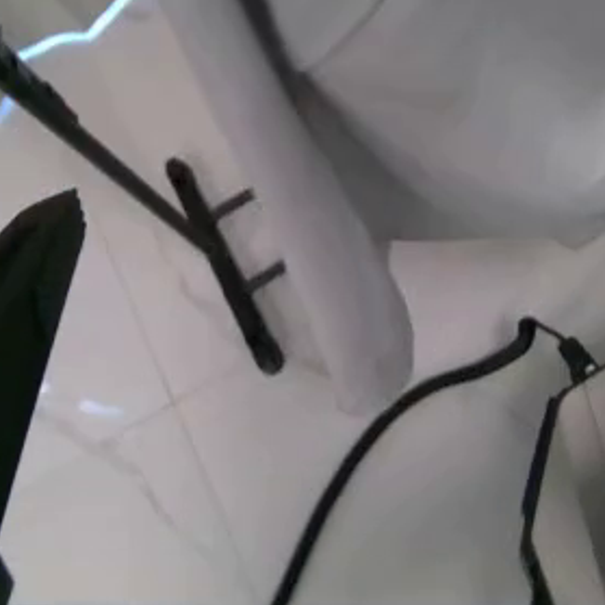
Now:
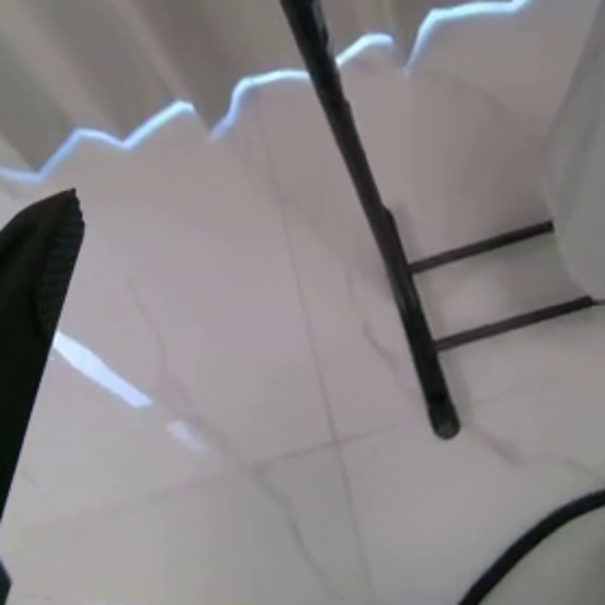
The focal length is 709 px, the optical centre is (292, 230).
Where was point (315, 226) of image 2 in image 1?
[117, 193]
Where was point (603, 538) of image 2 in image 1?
[435, 432]
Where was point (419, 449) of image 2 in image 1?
[251, 391]
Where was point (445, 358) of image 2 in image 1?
[260, 296]
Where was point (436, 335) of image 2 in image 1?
[249, 275]
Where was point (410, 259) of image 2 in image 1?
[212, 205]
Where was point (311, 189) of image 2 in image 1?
hidden
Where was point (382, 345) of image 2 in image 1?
[201, 298]
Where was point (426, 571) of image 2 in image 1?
[274, 501]
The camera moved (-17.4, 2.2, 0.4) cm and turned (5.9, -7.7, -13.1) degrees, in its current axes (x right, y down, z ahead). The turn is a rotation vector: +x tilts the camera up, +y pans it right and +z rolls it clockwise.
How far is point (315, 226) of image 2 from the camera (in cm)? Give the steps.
In image 1: (117, 193)
Lens distortion: small
Corrected for the turn = (117, 193) rotated by (-5.9, 7.7, 13.1) degrees = (219, 239)
Disparity in x = 219 − 315 = -96 px
Pixels from centre = 219 − 292 = -73 px
Depth = (focal length × move right − pixels from centre × move ahead) ÷ disparity = (709 × (-17.4) − (-73) × 0.4) ÷ (-96) = (-12336.6 − (-29.2)) ÷ (-96) = -12307.4 ÷ (-96) = 128.2 cm
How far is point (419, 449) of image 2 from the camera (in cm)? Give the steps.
In image 1: (251, 391)
Lens distortion: small
Corrected for the turn = (251, 391) rotated by (-5.9, 7.7, 13.1) degrees = (301, 466)
Disparity in x = 301 − 419 = -118 px
Pixels from centre = 301 − 292 = 9 px
Depth = (focal length × move right − pixels from centre × move ahead) ÷ disparity = (709 × (-17.4) − 9 × 0.4) ÷ (-118) = (-12336.6 − 3.6) ÷ (-118) = -12340.2 ÷ (-118) = 104.6 cm
